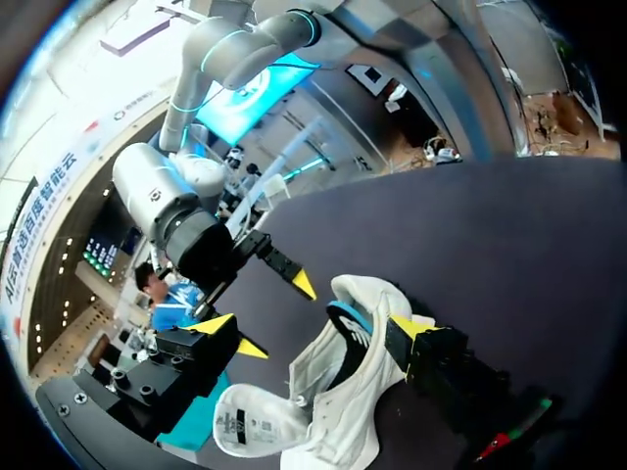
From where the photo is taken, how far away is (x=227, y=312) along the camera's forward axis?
2.251 feet

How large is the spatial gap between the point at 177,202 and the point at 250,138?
4.616m

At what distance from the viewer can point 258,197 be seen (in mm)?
2321

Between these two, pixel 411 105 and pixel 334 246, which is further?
pixel 411 105

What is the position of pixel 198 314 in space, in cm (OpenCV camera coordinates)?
(-12.9, 8.5, 20.0)

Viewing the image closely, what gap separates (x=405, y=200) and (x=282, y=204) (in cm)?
71.3

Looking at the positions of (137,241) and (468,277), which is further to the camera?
(137,241)

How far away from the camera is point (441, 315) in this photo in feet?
0.642

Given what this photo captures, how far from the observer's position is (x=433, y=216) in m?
0.287

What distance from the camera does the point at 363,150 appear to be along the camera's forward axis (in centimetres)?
184.8

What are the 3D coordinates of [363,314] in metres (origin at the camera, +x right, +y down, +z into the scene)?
(0.049, 0.071, 0.182)

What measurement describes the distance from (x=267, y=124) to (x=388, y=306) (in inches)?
169.76

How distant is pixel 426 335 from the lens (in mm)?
66

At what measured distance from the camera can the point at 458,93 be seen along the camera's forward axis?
340mm

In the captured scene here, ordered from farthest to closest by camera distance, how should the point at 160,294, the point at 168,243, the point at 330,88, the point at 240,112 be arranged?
the point at 330,88
the point at 240,112
the point at 160,294
the point at 168,243

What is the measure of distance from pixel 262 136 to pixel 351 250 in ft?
14.297

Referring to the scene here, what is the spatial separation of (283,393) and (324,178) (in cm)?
306.7

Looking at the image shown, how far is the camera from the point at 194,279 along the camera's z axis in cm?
19.3

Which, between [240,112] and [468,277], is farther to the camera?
[240,112]

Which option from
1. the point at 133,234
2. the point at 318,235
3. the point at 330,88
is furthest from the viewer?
the point at 133,234

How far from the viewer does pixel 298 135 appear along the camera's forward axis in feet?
8.244

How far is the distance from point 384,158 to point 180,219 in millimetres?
2033

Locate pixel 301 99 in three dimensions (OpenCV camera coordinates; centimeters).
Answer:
(-16.6, -220.0, 270.8)
